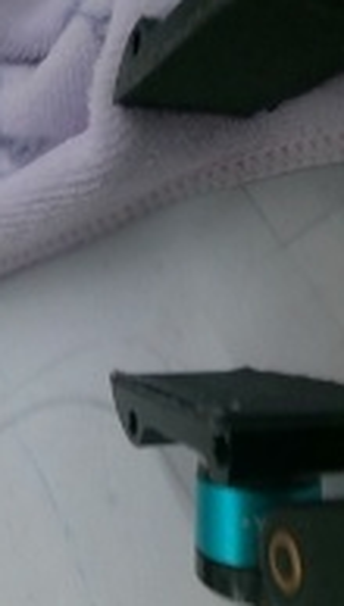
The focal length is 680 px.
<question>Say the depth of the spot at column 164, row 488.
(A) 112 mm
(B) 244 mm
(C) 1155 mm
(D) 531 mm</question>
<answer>(A)</answer>
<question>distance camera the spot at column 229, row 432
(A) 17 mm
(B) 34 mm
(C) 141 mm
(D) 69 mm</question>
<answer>(D)</answer>
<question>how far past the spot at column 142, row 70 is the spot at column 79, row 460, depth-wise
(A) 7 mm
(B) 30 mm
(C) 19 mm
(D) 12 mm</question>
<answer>(B)</answer>
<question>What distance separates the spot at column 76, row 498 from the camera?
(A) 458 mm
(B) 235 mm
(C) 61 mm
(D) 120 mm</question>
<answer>(D)</answer>
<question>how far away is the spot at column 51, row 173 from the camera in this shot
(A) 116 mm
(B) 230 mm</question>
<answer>(A)</answer>
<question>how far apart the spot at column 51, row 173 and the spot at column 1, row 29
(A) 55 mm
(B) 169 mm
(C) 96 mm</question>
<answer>(A)</answer>
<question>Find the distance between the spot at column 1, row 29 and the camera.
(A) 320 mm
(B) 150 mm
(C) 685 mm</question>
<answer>(B)</answer>
